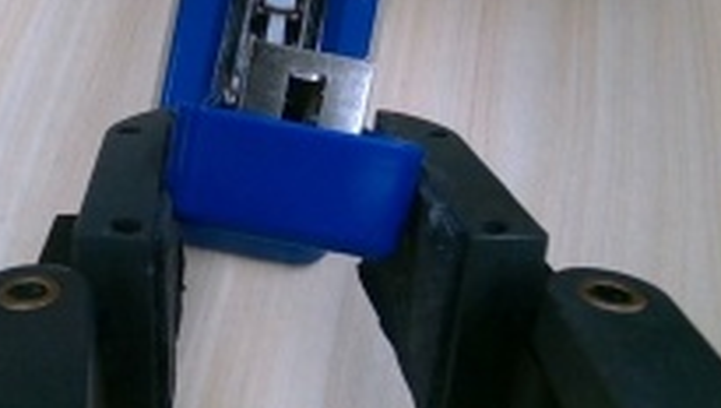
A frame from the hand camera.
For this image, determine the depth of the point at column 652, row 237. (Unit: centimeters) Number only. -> 22.2
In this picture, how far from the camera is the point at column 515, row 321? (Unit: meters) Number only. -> 0.077
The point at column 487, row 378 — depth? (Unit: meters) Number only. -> 0.080
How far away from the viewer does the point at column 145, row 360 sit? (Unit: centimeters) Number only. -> 7.3
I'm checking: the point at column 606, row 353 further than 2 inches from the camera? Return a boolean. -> True
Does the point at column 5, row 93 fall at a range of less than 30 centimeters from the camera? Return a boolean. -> True
